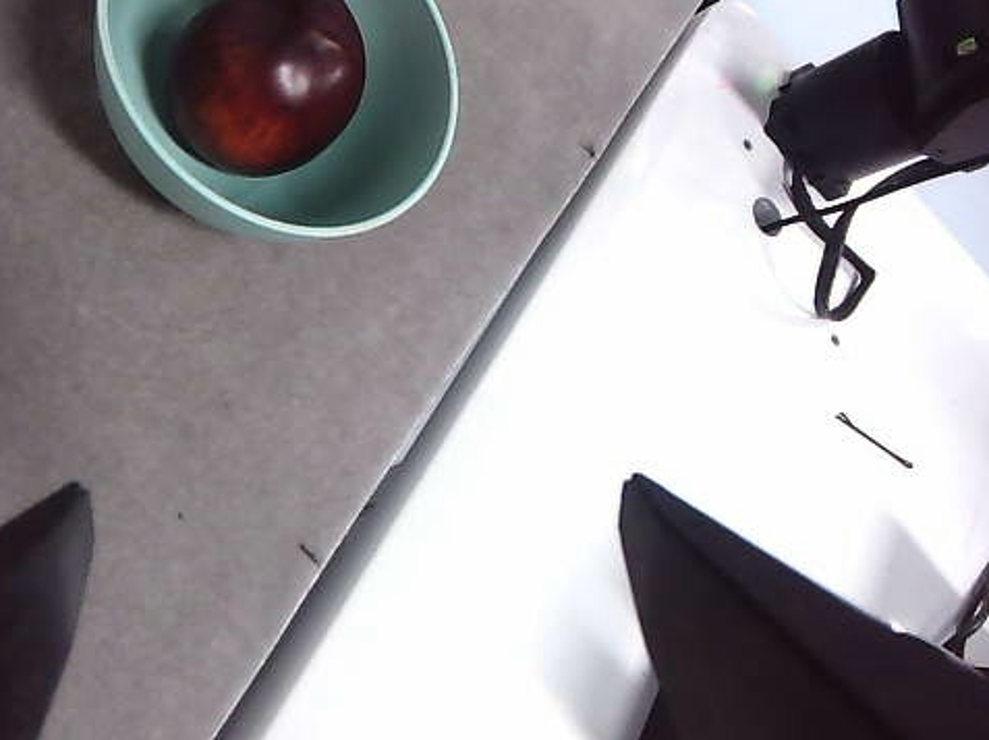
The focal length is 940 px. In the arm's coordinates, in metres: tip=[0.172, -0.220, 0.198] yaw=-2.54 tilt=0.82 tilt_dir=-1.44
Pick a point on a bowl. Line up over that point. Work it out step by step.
Bowl: at (397, 185)
Going straight down, the gripper lands at: (97, 576)
Offset right in the picture ≈ 0.073 m
Offset up in the picture ≈ 0.117 m
Picture right, in the arm's axes = (cos(yaw), sin(yaw)) = (cos(-2.54), sin(-2.54)) = (-0.824, -0.566)
Picture up, in the arm's axes = (-sin(yaw), cos(yaw)) = (0.566, -0.824)
Move = offset right × picture right + offset up × picture up = 0.073 × (-0.824, -0.566) + 0.117 × (0.566, -0.824) = (0.006, -0.138) m
Target = tip + move = (0.172, -0.220) + (0.006, -0.138) = (0.178, -0.358) m
Length of the move = √(0.006² + (-0.138)²) = 0.138 m
Lined up before moving (within 0.02 m)? 0.138 ≥ 0.02, so no
